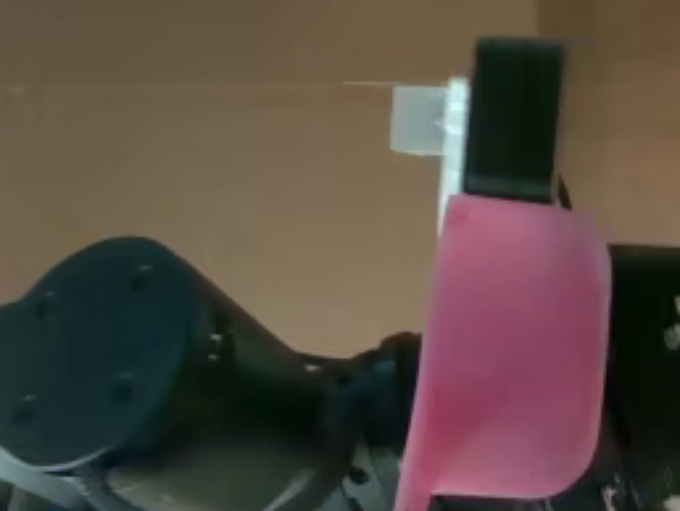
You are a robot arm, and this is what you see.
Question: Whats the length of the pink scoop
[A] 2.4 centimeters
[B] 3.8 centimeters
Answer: B

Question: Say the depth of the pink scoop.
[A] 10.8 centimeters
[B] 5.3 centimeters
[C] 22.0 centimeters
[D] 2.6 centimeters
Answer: A

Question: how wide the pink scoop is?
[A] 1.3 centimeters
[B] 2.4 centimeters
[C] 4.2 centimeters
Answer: B

